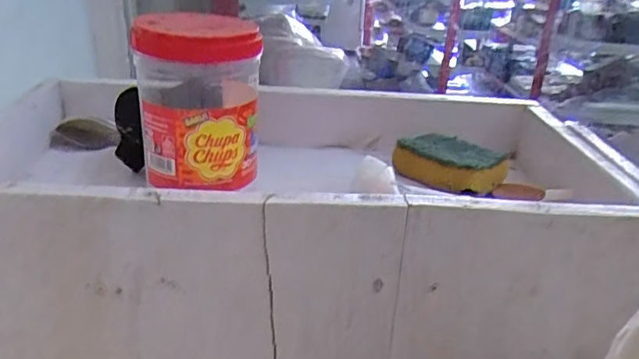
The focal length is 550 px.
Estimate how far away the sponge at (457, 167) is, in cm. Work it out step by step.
Edge pixels: (395, 144), (504, 181)
Actual size ≈ 11.7 cm
Apparent size = √((504 − 395)² + (181 − 144)²) = 115 px
Distance from the camera = focal length × actual size / apparent size = 550 × 11.7 / 115 = 56.0 cm
